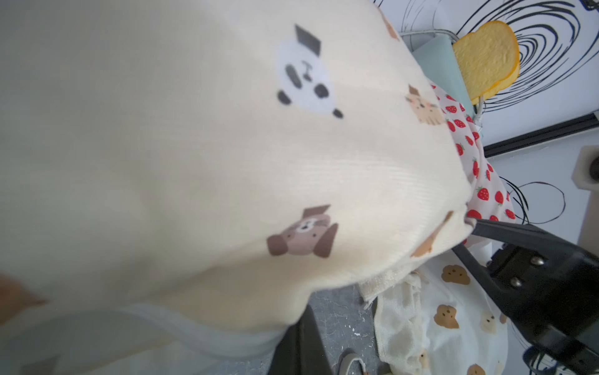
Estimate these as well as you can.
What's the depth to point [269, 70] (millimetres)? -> Estimated at 67 mm.
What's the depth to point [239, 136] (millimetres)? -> Estimated at 60 mm.
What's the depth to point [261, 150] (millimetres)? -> Estimated at 62 mm.
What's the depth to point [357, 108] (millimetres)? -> Estimated at 88 mm.
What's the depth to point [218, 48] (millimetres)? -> Estimated at 60 mm.
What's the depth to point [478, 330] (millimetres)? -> Estimated at 332 mm.
